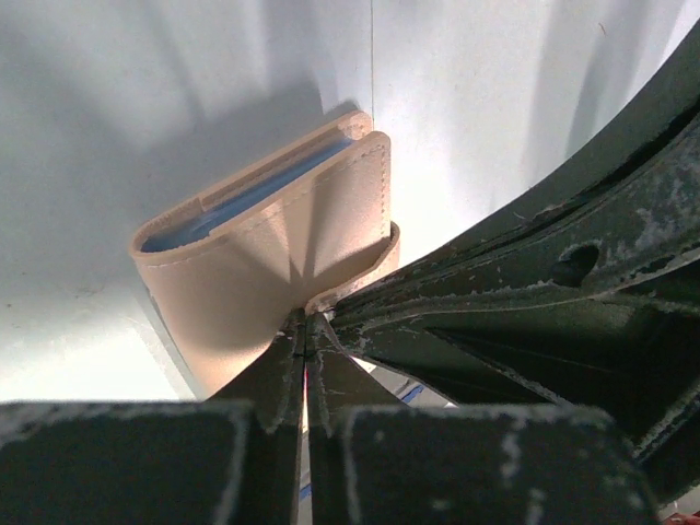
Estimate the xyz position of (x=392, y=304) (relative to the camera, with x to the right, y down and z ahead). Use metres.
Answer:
(0.010, 0.011, 0.122)

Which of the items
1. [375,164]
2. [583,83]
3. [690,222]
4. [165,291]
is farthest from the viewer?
[583,83]

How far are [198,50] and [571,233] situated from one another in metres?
0.084

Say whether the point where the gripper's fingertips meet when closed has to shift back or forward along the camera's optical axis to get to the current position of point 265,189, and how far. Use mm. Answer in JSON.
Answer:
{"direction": "back", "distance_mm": 26}

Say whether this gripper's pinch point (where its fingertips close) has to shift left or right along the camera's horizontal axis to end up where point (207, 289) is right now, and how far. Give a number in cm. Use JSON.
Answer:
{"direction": "left", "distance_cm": 2.2}

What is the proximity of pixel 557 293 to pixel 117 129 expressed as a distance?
0.301 feet

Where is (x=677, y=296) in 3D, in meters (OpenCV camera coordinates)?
(0.052, 0.005, 0.079)

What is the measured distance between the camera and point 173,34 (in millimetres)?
93

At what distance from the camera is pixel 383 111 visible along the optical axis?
0.149m

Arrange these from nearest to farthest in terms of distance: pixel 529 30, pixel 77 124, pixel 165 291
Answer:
pixel 77 124
pixel 165 291
pixel 529 30

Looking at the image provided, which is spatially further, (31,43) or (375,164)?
(375,164)

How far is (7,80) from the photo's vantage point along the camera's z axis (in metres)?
0.076

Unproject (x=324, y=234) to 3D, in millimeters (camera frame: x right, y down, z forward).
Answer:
(-8, -8, 136)

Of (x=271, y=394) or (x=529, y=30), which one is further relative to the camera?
(x=529, y=30)

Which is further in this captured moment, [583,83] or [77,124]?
[583,83]

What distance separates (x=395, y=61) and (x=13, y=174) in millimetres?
106

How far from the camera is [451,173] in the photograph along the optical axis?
0.640ft

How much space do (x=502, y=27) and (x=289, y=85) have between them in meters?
0.095

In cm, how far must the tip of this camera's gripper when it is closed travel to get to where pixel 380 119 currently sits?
6.8

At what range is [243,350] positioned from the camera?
0.452 feet

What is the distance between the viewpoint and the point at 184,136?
0.105 metres

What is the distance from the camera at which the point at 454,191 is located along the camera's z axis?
204mm

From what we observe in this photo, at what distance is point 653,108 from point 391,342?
0.078 m

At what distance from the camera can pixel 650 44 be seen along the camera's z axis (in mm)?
276

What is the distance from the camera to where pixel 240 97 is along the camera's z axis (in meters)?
0.111

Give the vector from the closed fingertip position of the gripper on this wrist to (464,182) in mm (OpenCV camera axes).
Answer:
(62, -54, 57)

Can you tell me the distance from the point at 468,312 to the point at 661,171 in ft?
0.161
